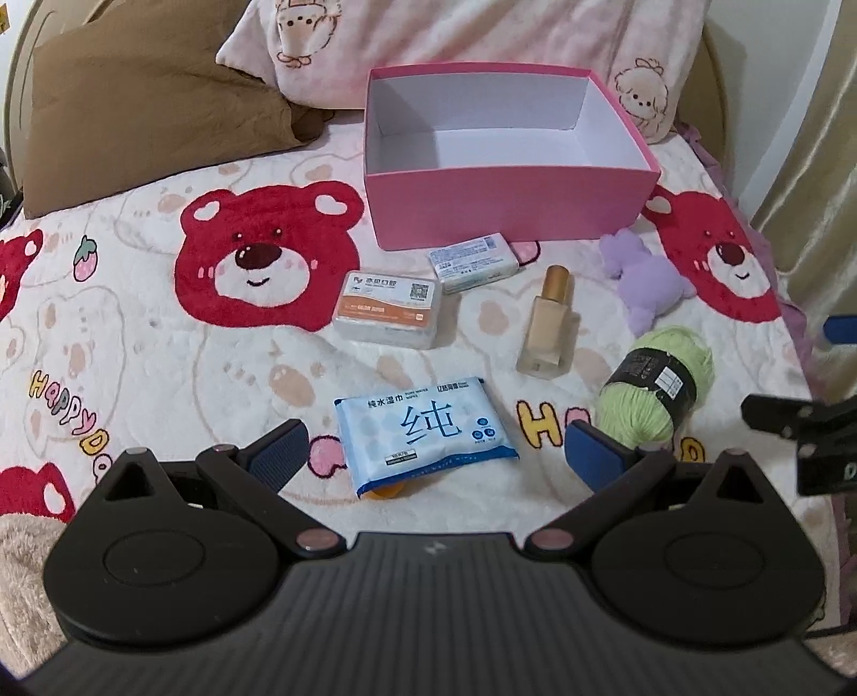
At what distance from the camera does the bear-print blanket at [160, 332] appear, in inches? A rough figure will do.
13 in

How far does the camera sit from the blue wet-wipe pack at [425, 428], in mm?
271 mm

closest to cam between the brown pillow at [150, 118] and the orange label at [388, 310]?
The orange label

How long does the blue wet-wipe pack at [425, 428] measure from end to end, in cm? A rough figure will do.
11 cm

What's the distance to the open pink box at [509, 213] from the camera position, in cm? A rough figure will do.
35 cm

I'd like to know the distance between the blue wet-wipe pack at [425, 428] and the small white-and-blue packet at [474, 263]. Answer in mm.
160 mm

